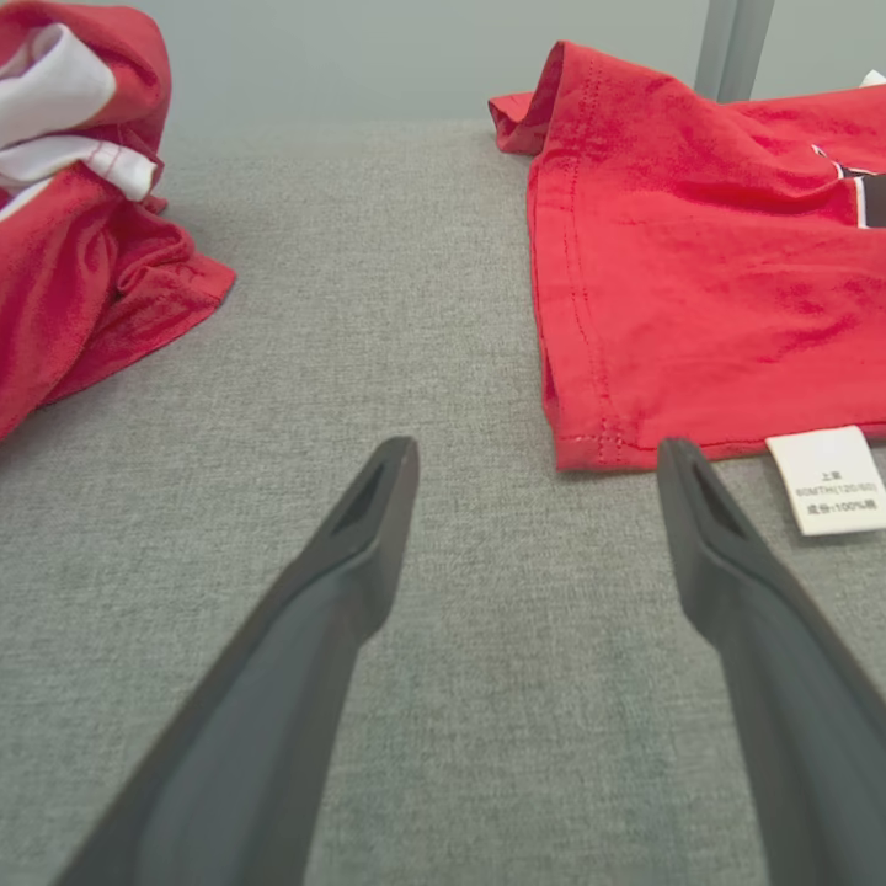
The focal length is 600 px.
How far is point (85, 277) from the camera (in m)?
0.17
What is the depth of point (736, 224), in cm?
23.8
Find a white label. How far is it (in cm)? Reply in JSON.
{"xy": [831, 481], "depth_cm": 15.7}
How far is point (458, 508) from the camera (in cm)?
16.0
